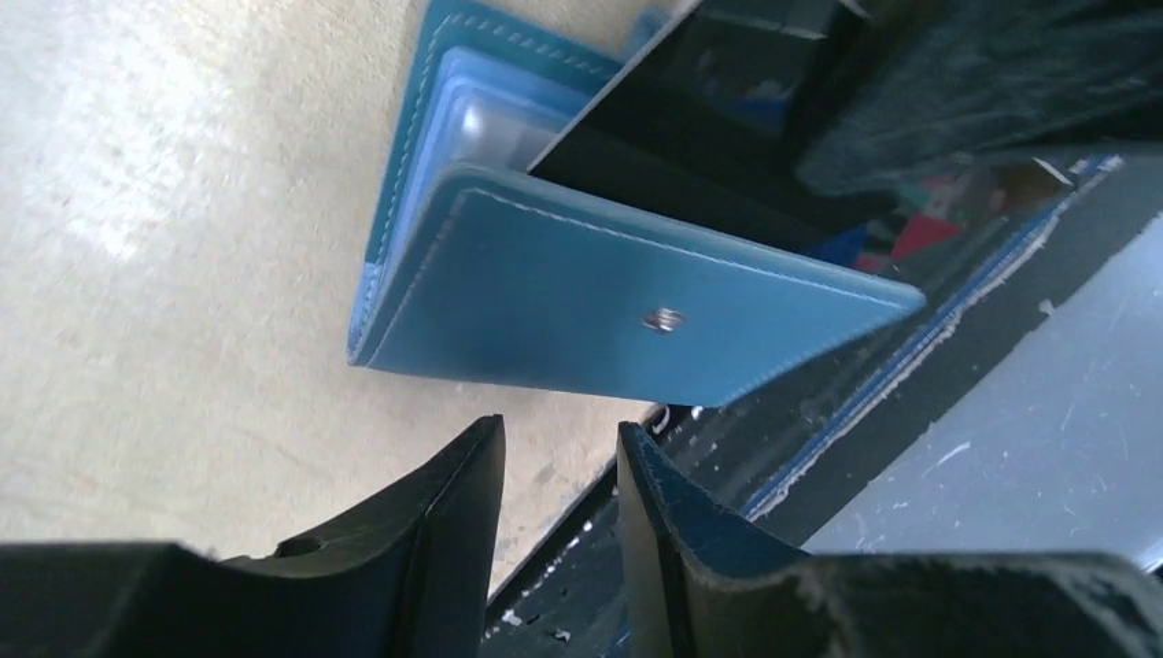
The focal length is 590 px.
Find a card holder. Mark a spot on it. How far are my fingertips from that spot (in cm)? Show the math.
Where the fingertips would meet: pixel (559, 431), depth ≈ 14.8 cm
Card holder: pixel (539, 287), depth ≈ 10.1 cm
Forward = object depth - fingertip depth = 10.1 - 14.8 = -4.7 cm
Right of the fingertips ≈ -0.1 cm
Down from the fingertips ≈ -3.2 cm
Distance = √(forward² + right² + down²) = √((-4.7)² + (-0.1)² + (-3.2)²) = 5.7 cm
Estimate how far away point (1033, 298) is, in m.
0.216
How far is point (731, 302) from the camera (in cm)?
11.2
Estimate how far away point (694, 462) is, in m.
0.209
